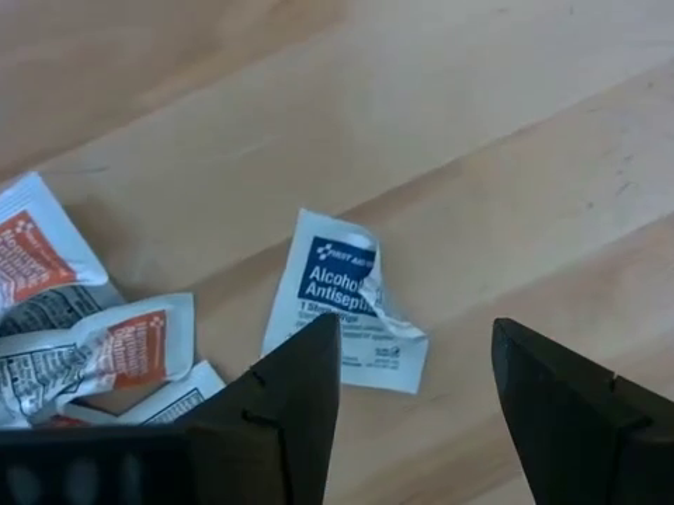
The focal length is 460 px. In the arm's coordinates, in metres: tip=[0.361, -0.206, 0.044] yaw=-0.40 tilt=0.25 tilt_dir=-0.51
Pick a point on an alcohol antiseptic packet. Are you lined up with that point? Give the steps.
Alcohol antiseptic packet: pixel (343, 303)
Spot straight below the gripper: (390, 285)
Gap right in the image ≈ -0.014 m
Gap up in the image ≈ -0.003 m
Image right, in the arm's axes = (cos(yaw), sin(yaw)) = (cos(-0.40), sin(-0.40)) = (0.921, -0.389)
Image up, in the arm's axes = (-sin(yaw), cos(yaw)) = (0.389, 0.921)
Move = gap right * image right + gap up * image up = -0.014 * (0.921, -0.389) + (-0.003) * (0.389, 0.921) = (-0.014, 0.003) m
Target = tip + move = (0.361, -0.206) + (-0.014, 0.003) = (0.347, -0.203) m
Distance to move = sqrt((-0.014)^2 + 0.003^2) = 0.014 m
Lined up (within 0.02 m)? 0.014 < 0.02, so yes
